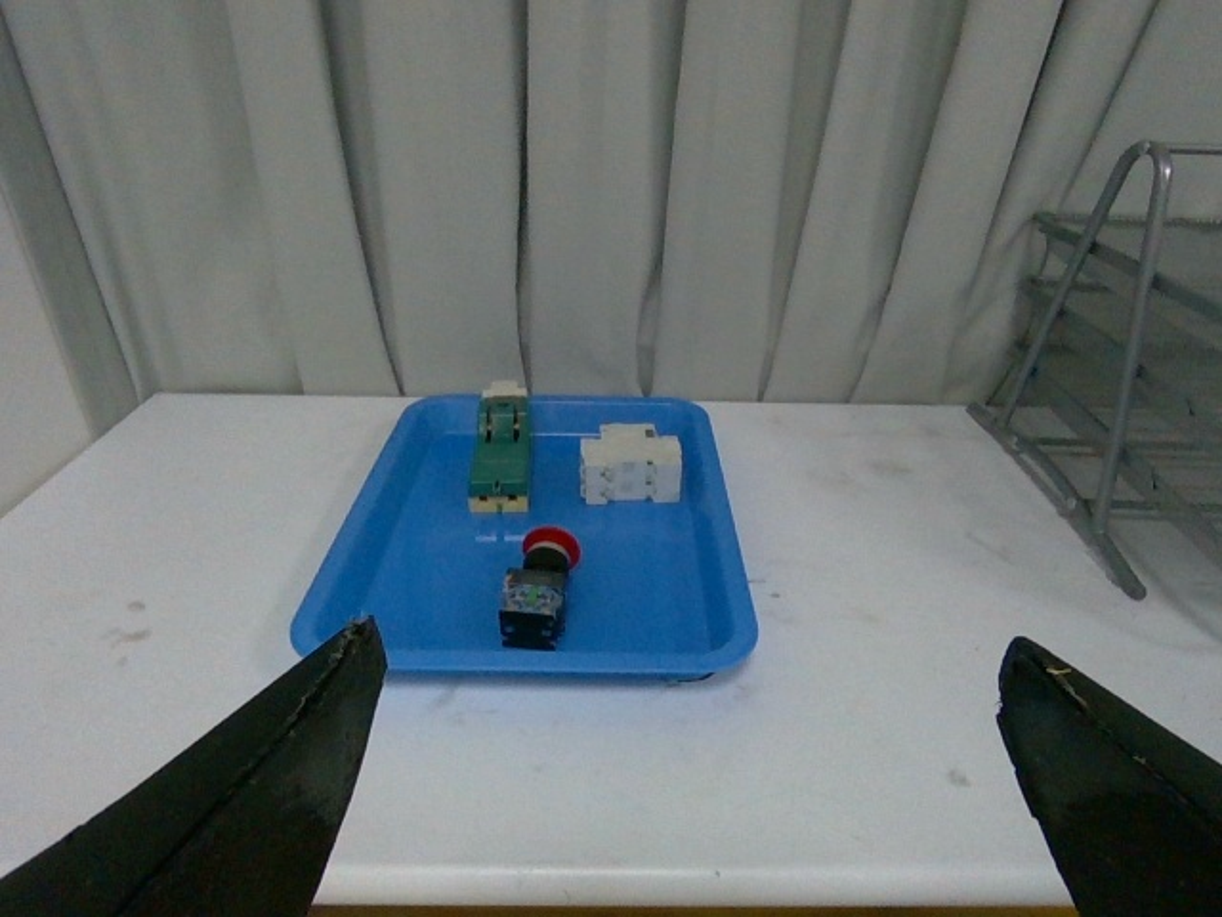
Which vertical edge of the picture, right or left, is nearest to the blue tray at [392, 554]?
Left
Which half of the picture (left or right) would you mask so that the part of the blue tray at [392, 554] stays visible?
Right
